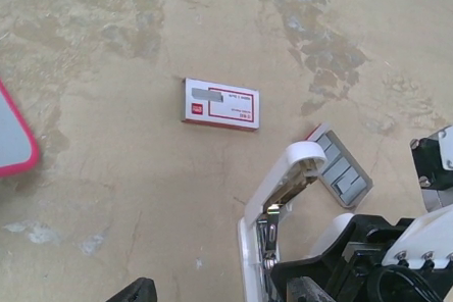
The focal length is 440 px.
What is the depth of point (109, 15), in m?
0.370
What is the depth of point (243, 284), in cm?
38.2
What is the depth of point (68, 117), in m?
0.344
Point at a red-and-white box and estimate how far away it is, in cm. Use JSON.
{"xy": [220, 103], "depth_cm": 38.3}
